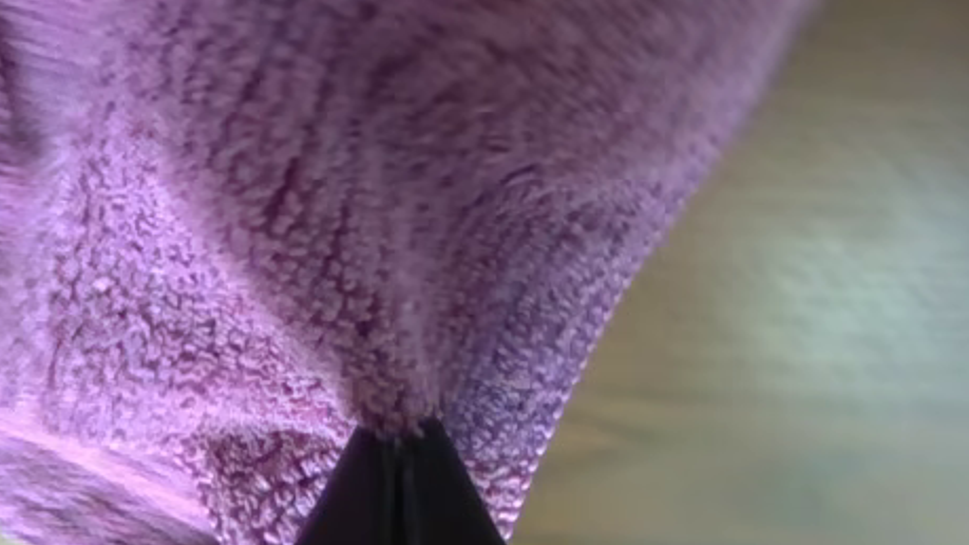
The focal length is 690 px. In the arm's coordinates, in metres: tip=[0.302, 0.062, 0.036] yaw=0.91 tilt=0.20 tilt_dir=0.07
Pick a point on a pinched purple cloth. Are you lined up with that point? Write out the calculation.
Pinched purple cloth: pixel (237, 123)
Spot straight below the gripper: (356, 261)
Offset right in the picture: about -0.019 m
Offset up in the picture: about 0.033 m
Picture right, in the arm's axes = (cos(yaw), sin(yaw)) = (cos(0.91), sin(0.91)) = (0.614, 0.790)
Picture up, in the arm's axes = (-sin(yaw), cos(yaw)) = (-0.790, 0.614)
Move = offset right * picture right + offset up * picture up = -0.019 * (0.614, 0.790) + 0.033 * (-0.790, 0.614) = (-0.038, 0.005) m
Goal = tip + move = (0.302, 0.062) + (-0.038, 0.005) = (0.264, 0.067) m
Length of the move = sqrt((-0.038)^2 + 0.005^2) = 0.038 m
Lined up (within 0.02 m)? 0.038 >= 0.02, so no
